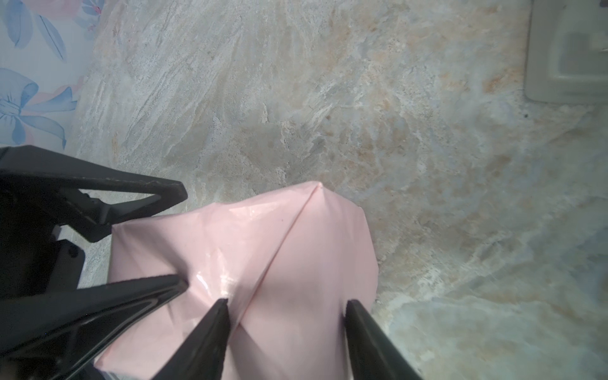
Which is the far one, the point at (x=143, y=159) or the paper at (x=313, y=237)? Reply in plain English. The point at (x=143, y=159) is further.
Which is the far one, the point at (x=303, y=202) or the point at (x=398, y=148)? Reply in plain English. The point at (x=398, y=148) is further.
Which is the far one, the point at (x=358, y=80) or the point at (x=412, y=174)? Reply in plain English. The point at (x=358, y=80) is further.
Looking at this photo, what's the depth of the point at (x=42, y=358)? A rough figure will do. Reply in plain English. Somewhere near 9 cm.
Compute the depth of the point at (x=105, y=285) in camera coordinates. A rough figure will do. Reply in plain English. The depth is 9 cm.
